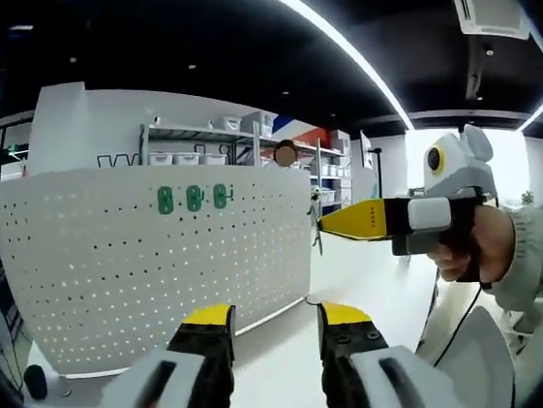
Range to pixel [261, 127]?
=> 2.89 m
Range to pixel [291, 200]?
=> 0.49 m
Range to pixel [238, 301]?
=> 0.40 m
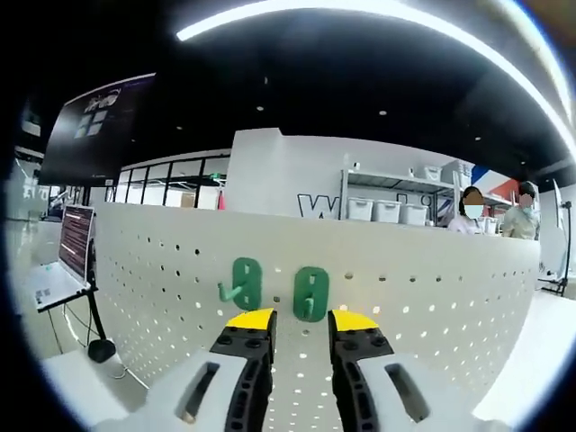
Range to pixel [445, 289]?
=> 0.12 m
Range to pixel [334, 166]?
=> 2.62 m
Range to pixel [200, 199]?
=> 3.44 m
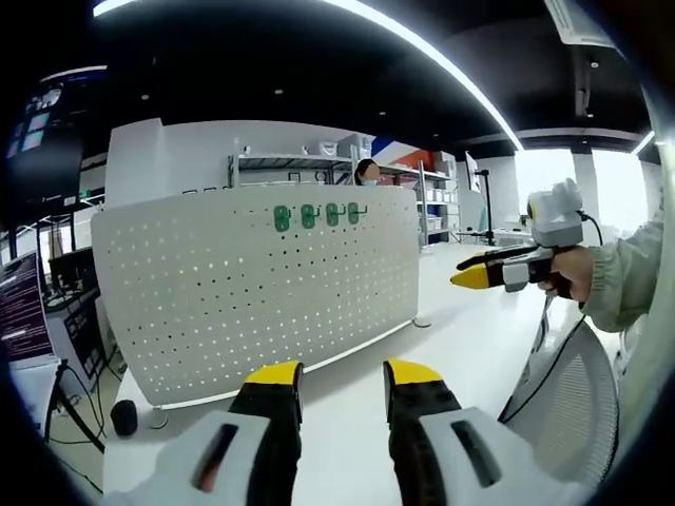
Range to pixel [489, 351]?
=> 0.39 m
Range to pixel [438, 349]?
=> 0.45 m
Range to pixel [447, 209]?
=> 4.15 m
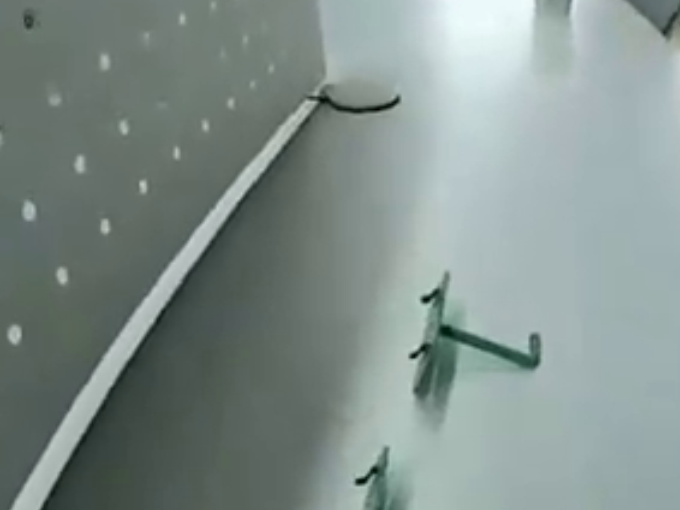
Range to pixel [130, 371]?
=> 0.18 m
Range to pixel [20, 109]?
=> 0.12 m
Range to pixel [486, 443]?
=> 0.14 m
